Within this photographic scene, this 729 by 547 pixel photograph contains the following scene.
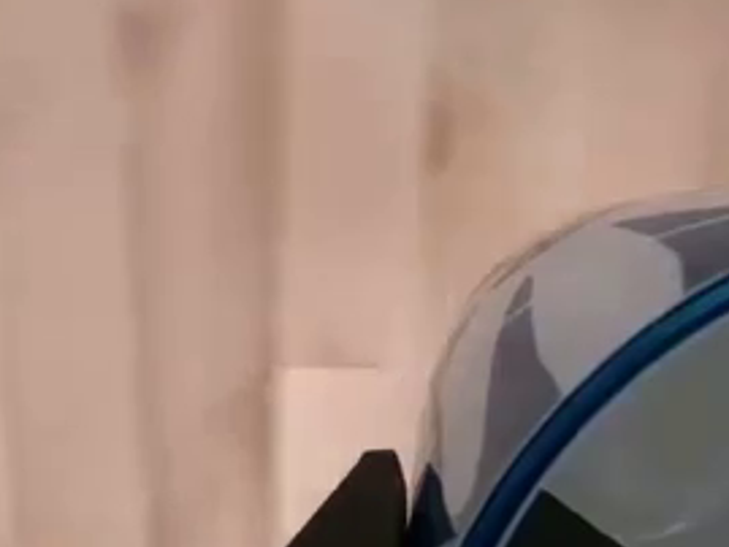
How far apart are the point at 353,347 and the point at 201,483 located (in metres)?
0.070

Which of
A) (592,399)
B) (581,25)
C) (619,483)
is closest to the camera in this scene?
(592,399)

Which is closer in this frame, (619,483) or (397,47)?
(619,483)

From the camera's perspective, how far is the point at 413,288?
0.279m

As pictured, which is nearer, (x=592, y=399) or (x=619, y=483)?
(x=592, y=399)

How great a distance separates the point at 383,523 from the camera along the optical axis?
0.082m

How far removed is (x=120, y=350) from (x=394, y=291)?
0.296ft

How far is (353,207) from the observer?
0.900 ft

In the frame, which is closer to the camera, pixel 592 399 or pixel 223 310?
pixel 592 399

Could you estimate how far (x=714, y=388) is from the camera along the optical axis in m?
0.143

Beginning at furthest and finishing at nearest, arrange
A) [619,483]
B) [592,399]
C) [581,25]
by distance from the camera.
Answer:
[581,25], [619,483], [592,399]

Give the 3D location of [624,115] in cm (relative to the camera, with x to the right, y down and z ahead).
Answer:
(7.8, -4.7, 26.9)

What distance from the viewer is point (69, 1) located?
0.262 meters

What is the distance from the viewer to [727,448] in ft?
0.473

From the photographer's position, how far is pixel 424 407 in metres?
0.286

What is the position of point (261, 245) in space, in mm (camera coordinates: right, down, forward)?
(-32, -8, 276)

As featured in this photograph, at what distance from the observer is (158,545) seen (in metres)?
0.296

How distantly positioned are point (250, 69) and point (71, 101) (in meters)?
0.055

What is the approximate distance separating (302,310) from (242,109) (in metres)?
0.064

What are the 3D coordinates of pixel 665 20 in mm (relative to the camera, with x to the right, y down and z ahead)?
(88, -74, 264)

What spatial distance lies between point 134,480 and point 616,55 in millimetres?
204

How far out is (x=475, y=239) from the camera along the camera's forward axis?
27.7cm

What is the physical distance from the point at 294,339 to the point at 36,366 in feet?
0.277
